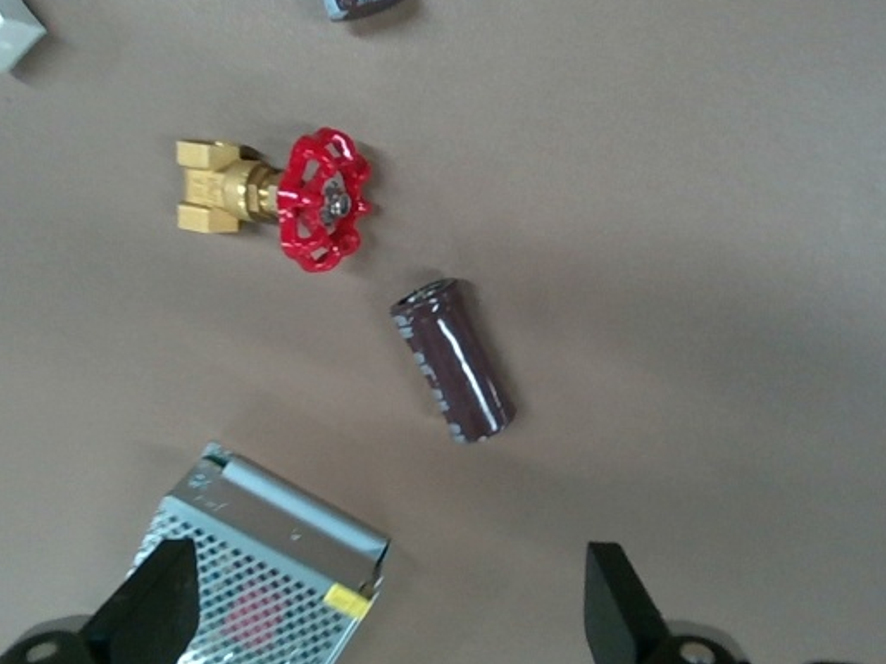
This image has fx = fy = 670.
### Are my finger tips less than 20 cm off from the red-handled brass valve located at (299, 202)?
Yes

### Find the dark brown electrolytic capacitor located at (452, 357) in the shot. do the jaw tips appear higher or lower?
Lower

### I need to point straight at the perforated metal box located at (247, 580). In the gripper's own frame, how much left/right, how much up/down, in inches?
2.8 in to the left / 2.3 in down

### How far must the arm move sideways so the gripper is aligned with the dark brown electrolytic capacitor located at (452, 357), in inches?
0.7 in to the right

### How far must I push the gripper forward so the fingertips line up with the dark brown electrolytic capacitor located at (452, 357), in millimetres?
104 mm

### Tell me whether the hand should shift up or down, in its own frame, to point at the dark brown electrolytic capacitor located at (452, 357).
Up

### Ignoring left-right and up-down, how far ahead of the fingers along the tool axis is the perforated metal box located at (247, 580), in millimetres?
120 mm

